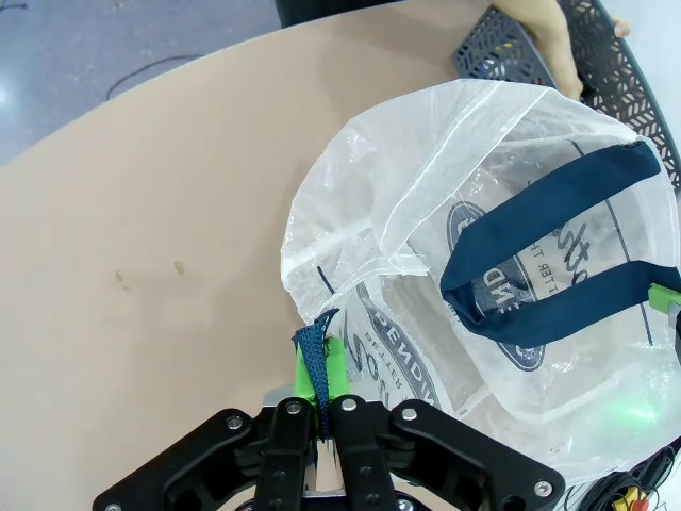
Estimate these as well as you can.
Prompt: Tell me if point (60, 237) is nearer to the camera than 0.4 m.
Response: Yes.

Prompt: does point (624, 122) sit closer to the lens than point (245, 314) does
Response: No.

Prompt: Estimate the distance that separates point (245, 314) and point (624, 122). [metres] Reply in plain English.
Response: The estimated distance from point (624, 122) to point (245, 314) is 0.525 m.

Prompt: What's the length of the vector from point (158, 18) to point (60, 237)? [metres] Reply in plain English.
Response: Point (60, 237) lies at a distance from point (158, 18) of about 1.328 m.

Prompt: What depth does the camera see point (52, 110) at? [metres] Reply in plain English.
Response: The estimated depth of point (52, 110) from the camera is 1.052 m.

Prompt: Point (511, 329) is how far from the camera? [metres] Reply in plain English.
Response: Measured from the camera, point (511, 329) is 0.246 m away.

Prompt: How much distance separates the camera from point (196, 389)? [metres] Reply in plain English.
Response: The distance from the camera to point (196, 389) is 0.320 m.

